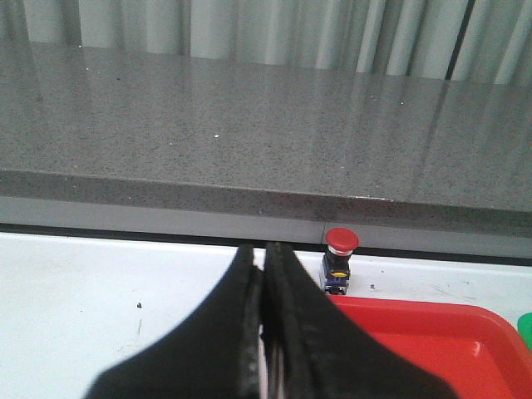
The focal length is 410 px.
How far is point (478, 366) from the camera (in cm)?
42.4
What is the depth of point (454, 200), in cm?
53.6
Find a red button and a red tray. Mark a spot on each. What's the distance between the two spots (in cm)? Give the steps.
Red button: pixel (341, 238), depth ≈ 47.8 cm
Red tray: pixel (464, 344), depth ≈ 44.7 cm
Offset across the image ≈ 16.8 cm
Depth offset = 47.8 - 44.7 = 3.1 cm
Distance = √(offset across the image² + depth offset²) = √(16.8² + 3.1²) = 17.1 cm
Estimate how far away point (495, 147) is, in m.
0.709
